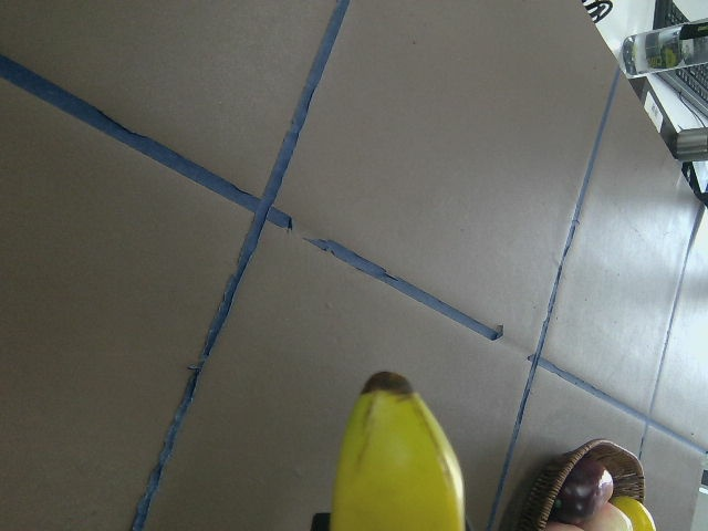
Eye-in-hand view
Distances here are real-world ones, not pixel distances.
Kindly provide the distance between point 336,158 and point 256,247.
approximately 9.3 cm
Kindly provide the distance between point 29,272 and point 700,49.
approximately 97.9 cm
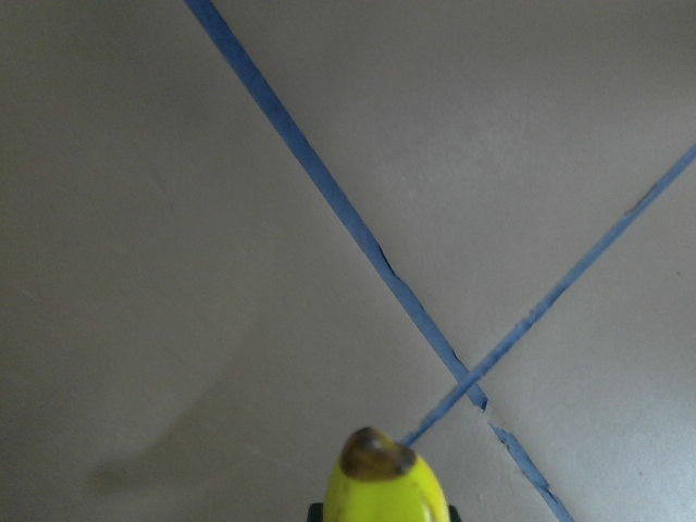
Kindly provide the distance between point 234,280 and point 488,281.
approximately 15.8 cm
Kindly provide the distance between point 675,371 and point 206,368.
approximately 37.1 cm
